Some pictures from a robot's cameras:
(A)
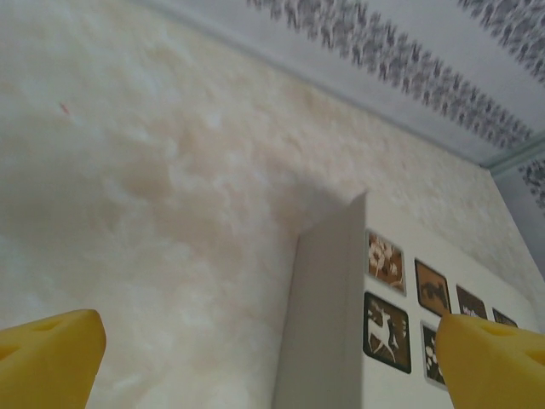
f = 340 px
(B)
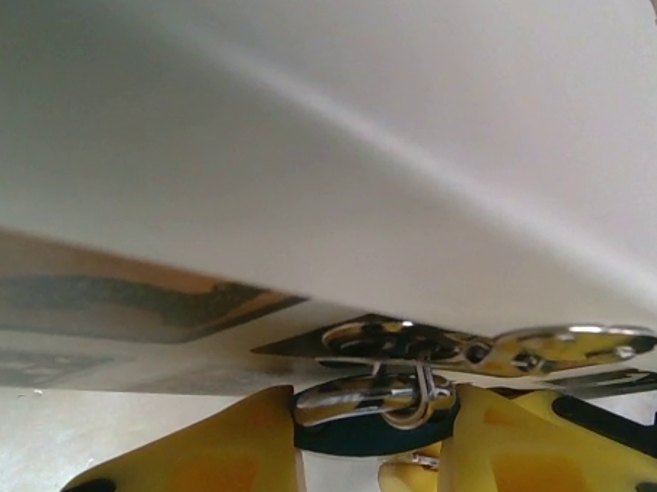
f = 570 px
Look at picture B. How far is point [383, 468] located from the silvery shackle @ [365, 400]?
about 5.8 cm
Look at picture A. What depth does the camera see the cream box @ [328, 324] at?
about 21.7 cm
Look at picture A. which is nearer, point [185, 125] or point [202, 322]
point [202, 322]
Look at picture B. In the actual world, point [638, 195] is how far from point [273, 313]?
about 4.7 cm
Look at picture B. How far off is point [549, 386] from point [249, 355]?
about 7.4 cm
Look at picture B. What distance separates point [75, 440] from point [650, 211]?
about 13.2 cm
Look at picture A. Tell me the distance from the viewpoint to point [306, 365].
about 21.6 cm
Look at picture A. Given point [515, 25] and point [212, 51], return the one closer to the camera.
point [212, 51]
